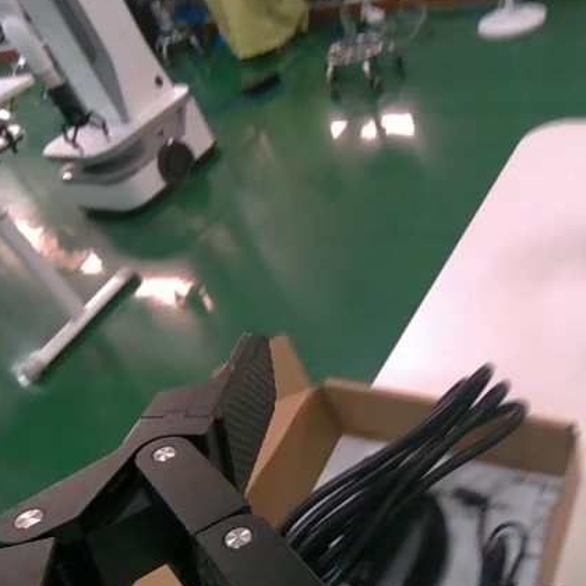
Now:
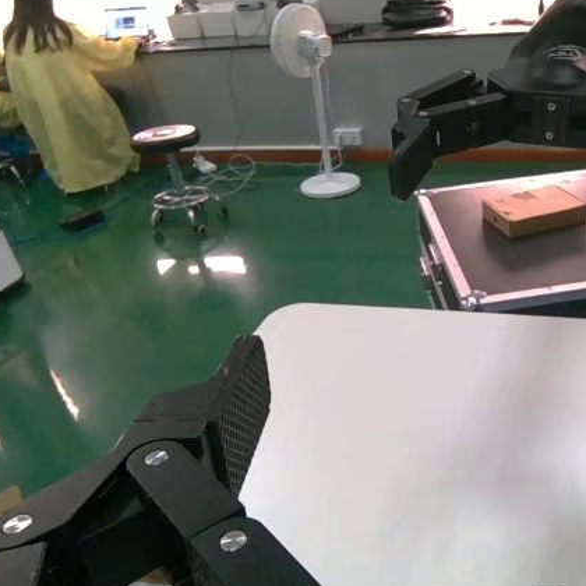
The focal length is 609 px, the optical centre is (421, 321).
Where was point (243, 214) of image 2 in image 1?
[417, 64]
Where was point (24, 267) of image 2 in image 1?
[214, 133]
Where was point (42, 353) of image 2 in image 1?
[241, 216]
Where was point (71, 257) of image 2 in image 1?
[253, 123]
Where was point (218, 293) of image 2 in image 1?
[397, 152]
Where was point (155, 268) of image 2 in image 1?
[329, 131]
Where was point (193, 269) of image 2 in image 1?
[367, 130]
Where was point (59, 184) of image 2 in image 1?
[233, 50]
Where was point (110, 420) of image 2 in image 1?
[307, 282]
